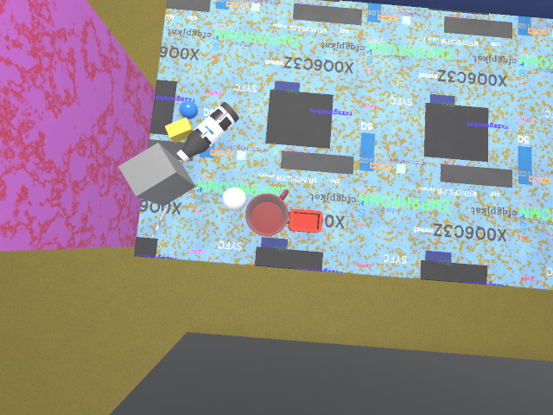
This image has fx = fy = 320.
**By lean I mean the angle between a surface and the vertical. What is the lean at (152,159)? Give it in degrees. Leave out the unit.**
90

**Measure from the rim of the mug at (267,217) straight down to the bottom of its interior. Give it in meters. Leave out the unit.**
0.085

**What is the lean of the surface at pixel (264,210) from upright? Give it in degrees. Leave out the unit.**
90

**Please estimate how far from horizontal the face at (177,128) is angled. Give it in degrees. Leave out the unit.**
1

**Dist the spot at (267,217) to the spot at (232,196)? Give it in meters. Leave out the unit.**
0.104

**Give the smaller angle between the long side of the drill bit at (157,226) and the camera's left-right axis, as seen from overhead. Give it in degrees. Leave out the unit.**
65

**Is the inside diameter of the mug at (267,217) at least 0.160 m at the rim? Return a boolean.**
False

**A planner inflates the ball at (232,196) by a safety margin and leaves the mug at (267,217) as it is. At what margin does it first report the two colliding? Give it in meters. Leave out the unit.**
0.015

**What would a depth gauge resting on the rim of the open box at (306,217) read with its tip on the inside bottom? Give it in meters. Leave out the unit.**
0.027

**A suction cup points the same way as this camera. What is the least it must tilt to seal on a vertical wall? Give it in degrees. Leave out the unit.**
84

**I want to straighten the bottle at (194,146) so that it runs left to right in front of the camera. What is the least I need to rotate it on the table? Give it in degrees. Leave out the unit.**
45

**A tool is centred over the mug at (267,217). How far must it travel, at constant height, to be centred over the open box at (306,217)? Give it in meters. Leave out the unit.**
0.090

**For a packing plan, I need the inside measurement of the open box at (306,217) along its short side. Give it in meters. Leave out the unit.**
0.036

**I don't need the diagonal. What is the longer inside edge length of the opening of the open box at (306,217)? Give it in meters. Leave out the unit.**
0.062

